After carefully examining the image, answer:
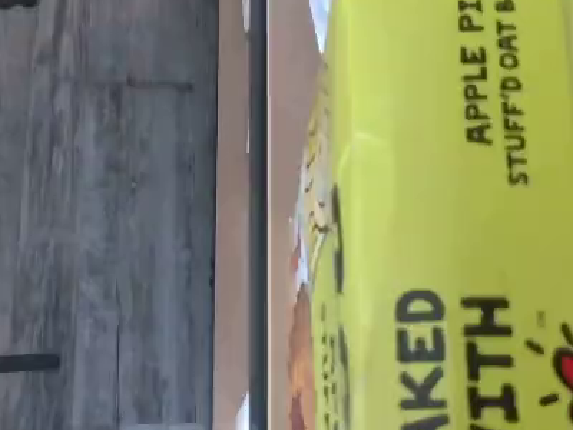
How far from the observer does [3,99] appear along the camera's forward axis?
1053 millimetres

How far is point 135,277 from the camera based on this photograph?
3.273 ft

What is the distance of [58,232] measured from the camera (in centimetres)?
100.5

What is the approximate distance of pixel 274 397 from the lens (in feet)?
0.871

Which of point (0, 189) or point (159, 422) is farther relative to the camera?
point (0, 189)

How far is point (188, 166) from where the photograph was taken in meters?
1.051

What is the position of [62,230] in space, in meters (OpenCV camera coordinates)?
(-0.262, 0.018, 1.006)

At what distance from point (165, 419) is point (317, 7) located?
72.9 centimetres

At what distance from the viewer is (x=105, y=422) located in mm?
940

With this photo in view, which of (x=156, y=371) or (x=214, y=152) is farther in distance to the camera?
(x=214, y=152)

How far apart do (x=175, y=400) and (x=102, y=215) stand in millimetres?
235

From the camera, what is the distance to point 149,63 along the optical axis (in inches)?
42.94

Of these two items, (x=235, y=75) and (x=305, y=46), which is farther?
(x=235, y=75)

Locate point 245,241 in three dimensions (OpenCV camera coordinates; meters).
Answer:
(-0.045, 0.029, 0.953)

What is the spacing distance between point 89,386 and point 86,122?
1.051ft

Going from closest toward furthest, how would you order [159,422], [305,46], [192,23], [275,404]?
[275,404]
[305,46]
[159,422]
[192,23]

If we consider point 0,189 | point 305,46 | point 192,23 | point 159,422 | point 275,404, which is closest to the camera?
point 275,404

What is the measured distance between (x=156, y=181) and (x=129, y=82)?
13.5 centimetres

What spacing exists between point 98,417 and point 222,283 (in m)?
0.202

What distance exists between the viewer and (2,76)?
1.062 m

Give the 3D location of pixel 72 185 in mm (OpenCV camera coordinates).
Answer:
(-255, -35, 1026)

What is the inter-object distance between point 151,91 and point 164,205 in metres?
0.152

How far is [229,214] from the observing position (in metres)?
0.964
